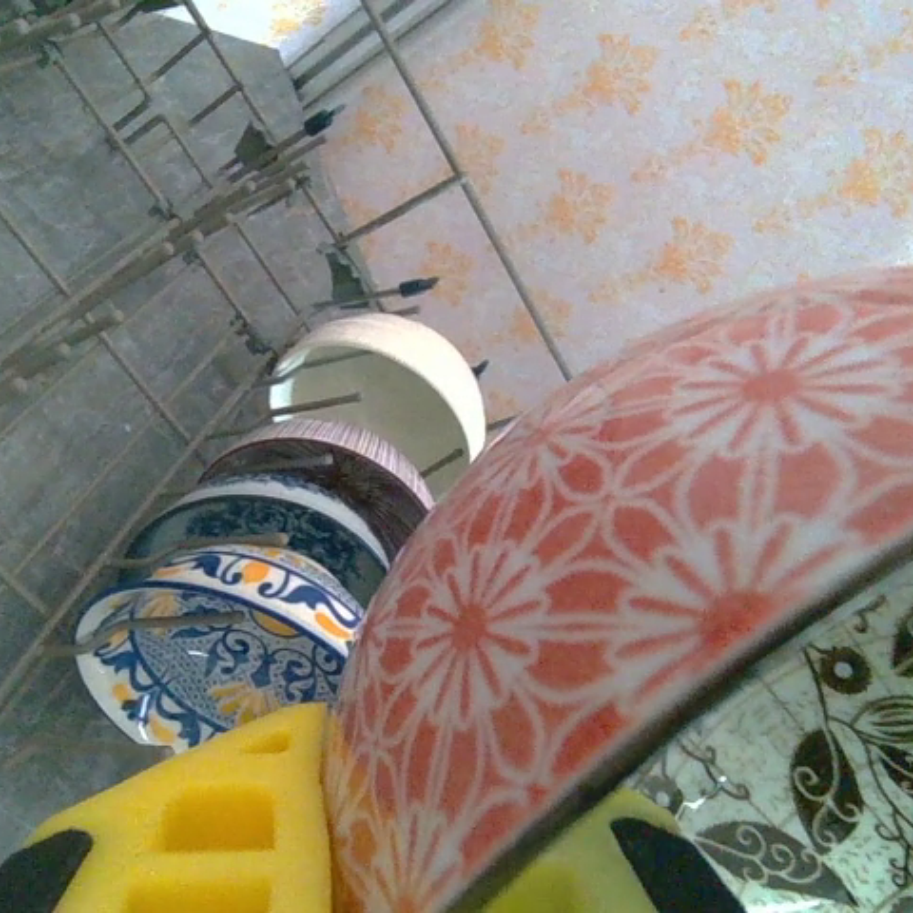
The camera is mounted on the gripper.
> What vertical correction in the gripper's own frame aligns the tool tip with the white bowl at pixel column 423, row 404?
Down 6.1 centimetres
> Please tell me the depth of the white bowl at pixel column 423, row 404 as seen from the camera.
35.9 centimetres
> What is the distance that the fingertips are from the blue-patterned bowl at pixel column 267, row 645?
21.8 centimetres
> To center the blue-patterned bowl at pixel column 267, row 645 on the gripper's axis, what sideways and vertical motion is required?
Left 4.2 centimetres; down 12.9 centimetres
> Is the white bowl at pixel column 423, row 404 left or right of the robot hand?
Right
